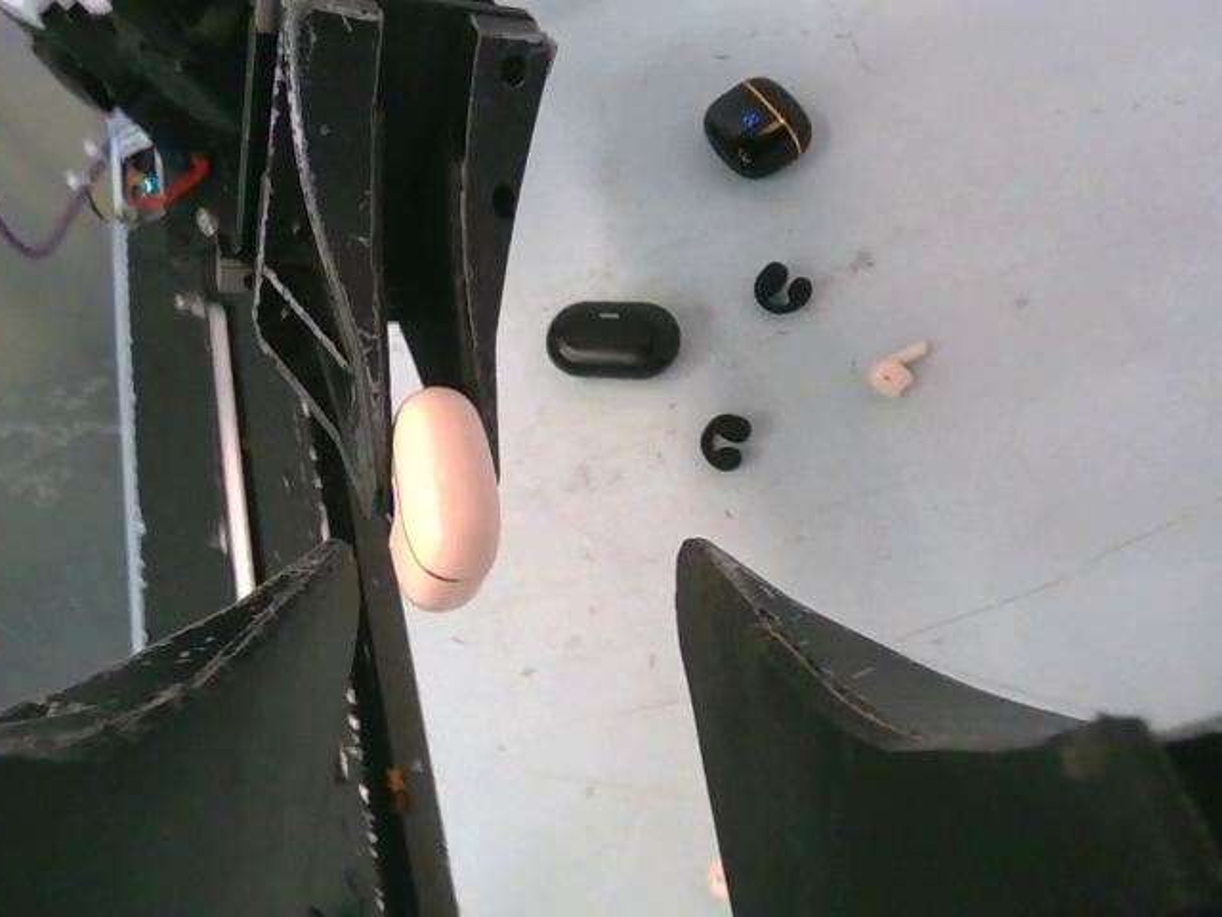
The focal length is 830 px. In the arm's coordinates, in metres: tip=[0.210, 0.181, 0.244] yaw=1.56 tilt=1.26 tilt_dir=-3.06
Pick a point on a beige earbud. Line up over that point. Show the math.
Beige earbud: at (898, 367)
Spot straight below the gripper: (685, 682)
Gap right in the picture ≈ 0.107 m
Gap up in the picture ≈ 0.130 m
Picture right, in the arm's axes = (cos(yaw), sin(yaw)) = (cos(1.56), sin(1.56)) = (0.011, 1.000)
Picture up, in the arm's axes = (-sin(yaw), cos(yaw)) = (-1.000, 0.011)
Move = gap right · picture right + gap up · picture up = 0.107 · (0.011, 1.000) + 0.130 · (-1.000, 0.011) = (-0.129, 0.108) m
Goal = tip + move = (0.210, 0.181) + (-0.129, 0.108) = (0.081, 0.289) m
Distance to move = √((-0.129)² + 0.108²) = 0.168 m
Lined up already (within 0.02 m)? 0.168 ≥ 0.02, so no
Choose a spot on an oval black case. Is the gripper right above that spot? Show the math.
Oval black case: at (613, 339)
Spot straight below the gripper: (685, 682)
Gap right in the picture ≈ -0.019 m
Gap up in the picture ≈ 0.160 m
Picture right, in the arm's axes = (cos(yaw), sin(yaw)) = (cos(1.56), sin(1.56)) = (0.011, 1.000)
Picture up, in the arm's axes = (-sin(yaw), cos(yaw)) = (-1.000, 0.011)
Move = gap right · picture right + gap up · picture up = -0.019 · (0.011, 1.000) + 0.160 · (-1.000, 0.011) = (-0.160, -0.017) m
Goal = tip + move = (0.210, 0.181) + (-0.160, -0.017) = (0.050, 0.164) m
Distance to move = √((-0.160)² + (-0.017)²) = 0.161 m
Lined up (within 0.02 m)? 0.161 ≥ 0.02, so no
